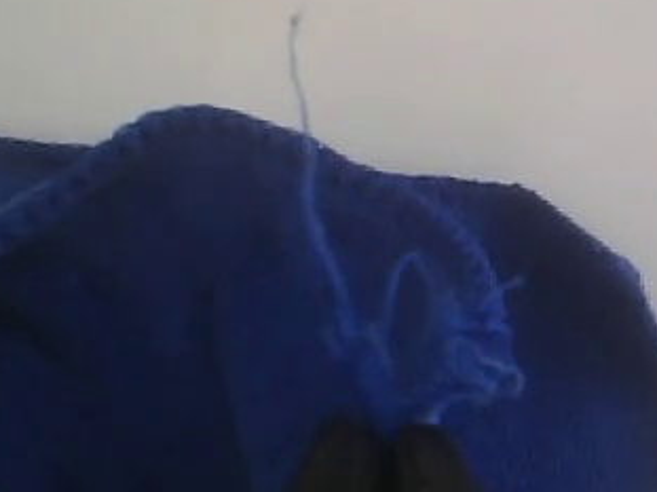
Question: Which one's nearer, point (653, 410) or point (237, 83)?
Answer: Point (653, 410)

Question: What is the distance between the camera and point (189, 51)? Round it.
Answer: 9 inches

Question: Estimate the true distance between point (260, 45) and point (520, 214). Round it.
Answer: 3 inches

